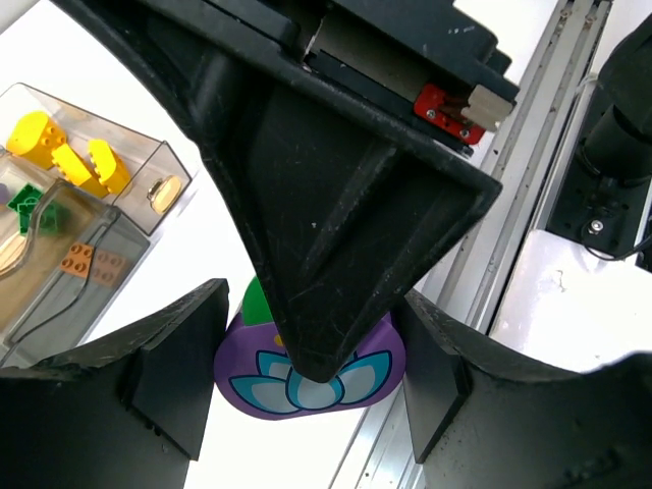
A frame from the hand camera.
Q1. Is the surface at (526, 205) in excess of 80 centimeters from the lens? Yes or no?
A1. No

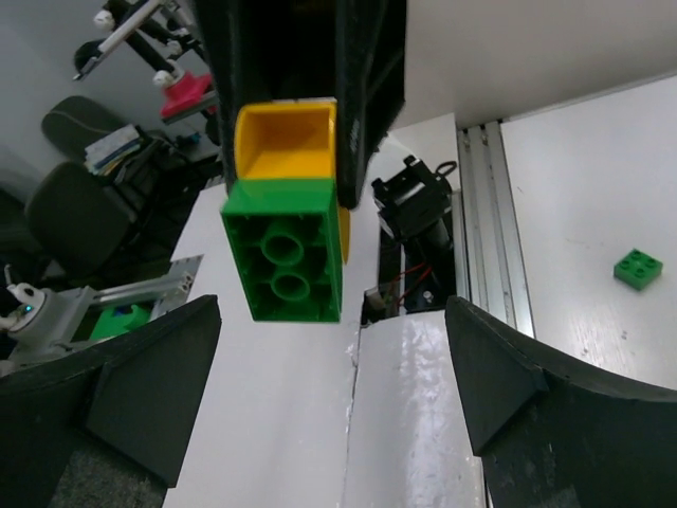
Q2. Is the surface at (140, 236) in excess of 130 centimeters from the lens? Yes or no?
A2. Yes

